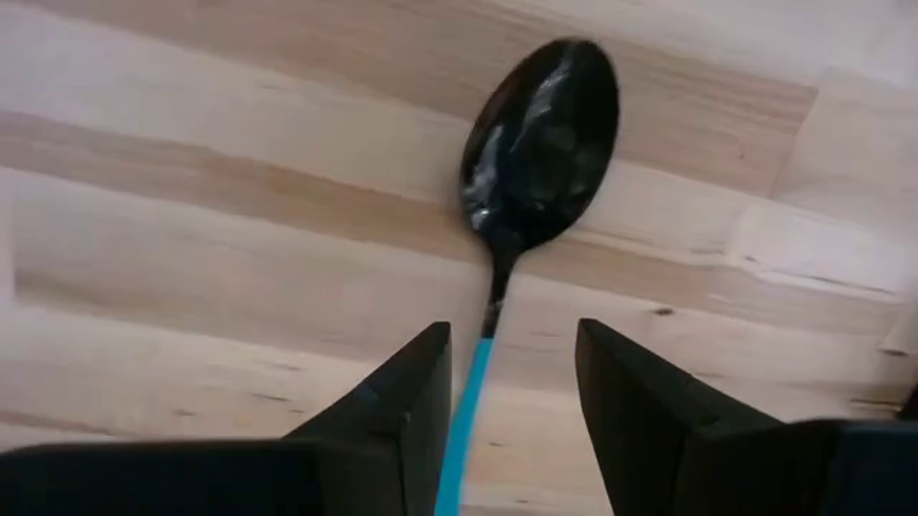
Input: vertical offset of the spoon located at (532, 134) from the tool axis in the gripper frame?
[A] down 4 cm
[B] up 4 cm
Output: B
